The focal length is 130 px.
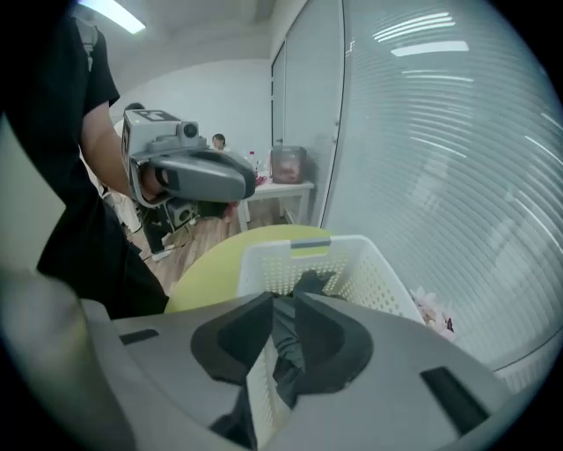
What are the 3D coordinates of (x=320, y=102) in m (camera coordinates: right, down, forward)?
(0.246, -0.778, 0.655)

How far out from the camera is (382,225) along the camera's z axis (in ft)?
1.551

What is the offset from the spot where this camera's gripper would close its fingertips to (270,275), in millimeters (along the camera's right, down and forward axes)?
(-17, 54, 165)

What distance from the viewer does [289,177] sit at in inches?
36.70

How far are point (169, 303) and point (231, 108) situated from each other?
268.5 cm

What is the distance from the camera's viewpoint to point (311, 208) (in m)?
1.097

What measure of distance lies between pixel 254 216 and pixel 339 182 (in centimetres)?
142.1

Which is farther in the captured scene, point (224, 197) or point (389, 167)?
point (389, 167)

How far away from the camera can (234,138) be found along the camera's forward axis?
2.074 m

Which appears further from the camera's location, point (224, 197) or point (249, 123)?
point (249, 123)

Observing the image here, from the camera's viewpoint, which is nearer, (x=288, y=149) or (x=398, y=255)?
(x=398, y=255)

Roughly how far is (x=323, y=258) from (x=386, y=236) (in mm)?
385

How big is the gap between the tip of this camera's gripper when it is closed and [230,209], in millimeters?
108

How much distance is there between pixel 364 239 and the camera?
0.820ft

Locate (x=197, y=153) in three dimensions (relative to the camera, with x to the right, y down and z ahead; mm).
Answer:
(-85, -71, 112)

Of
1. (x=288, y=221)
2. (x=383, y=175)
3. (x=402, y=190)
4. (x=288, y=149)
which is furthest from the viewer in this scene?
(x=288, y=221)

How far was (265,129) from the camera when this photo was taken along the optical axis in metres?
2.071

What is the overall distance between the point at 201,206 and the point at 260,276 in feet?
0.589

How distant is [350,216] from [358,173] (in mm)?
227

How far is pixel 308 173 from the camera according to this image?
1.042 m

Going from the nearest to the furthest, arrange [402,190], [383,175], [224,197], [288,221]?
[224,197]
[402,190]
[383,175]
[288,221]

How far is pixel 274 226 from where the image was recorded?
0.626m

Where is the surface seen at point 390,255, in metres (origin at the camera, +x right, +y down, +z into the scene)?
(0.434, 0.125, 0.441)

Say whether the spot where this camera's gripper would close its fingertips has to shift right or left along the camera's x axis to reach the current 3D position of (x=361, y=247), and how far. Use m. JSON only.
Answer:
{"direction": "right", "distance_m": 0.175}

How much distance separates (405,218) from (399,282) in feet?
1.068

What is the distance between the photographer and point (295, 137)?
1164 mm

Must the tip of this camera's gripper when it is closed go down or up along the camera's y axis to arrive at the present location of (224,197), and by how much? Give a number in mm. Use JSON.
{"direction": "up", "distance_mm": 74}
